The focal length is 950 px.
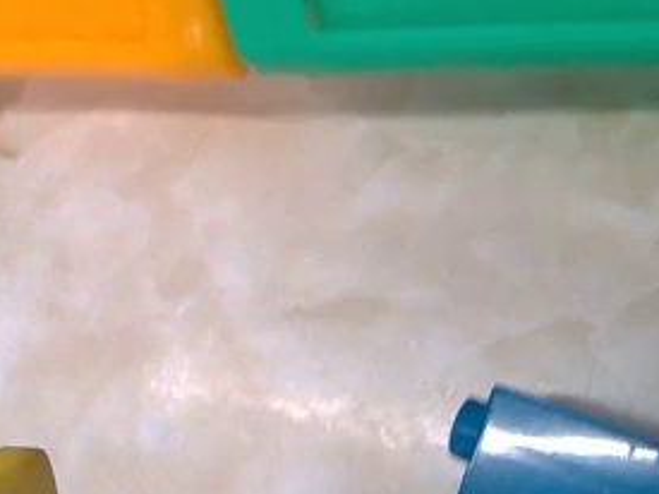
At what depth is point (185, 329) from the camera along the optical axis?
19.4 cm

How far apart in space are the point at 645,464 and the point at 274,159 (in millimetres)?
98

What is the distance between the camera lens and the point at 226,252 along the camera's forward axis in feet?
0.636

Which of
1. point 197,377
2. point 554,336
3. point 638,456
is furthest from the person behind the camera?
point 197,377

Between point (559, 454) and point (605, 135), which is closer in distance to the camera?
point (559, 454)

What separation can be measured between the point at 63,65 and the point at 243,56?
4.0 centimetres

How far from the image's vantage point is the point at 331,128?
7.49 inches

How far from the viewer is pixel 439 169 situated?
179 millimetres

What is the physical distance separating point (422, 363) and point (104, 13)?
8.6 cm

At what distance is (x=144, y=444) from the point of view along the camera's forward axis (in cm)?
19.2

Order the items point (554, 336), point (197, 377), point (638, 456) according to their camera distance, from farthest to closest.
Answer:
point (197, 377) → point (554, 336) → point (638, 456)

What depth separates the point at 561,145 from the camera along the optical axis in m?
0.170

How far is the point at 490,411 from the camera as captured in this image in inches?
5.32

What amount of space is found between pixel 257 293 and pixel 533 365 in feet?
0.184

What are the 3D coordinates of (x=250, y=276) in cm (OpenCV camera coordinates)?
(-1.5, 0.6, 19.1)

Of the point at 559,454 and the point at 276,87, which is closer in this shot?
the point at 559,454

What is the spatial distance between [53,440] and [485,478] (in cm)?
10.3

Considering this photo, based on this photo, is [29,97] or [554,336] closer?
[554,336]

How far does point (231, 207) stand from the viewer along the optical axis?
196 mm

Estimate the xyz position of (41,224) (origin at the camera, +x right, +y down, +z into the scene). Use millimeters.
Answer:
(-63, -5, 214)

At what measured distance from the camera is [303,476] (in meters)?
0.178

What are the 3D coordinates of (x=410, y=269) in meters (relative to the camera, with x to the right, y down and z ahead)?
(0.015, 0.004, 0.178)
